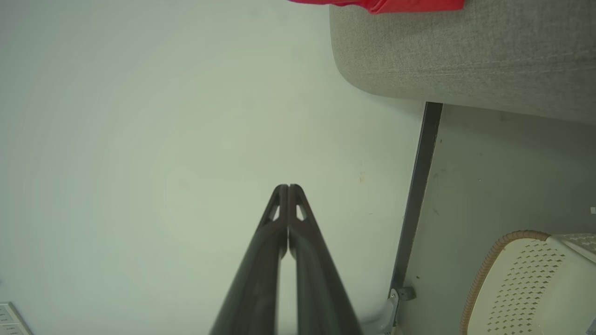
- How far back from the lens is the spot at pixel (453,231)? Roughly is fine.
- Roughly 62cm
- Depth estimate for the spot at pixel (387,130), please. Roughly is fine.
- Roughly 61cm
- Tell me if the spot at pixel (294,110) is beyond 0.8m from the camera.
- No
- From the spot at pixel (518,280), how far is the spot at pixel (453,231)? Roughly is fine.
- Roughly 26cm
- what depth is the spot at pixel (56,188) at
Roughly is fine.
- Roughly 53cm
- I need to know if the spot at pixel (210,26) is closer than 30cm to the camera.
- No
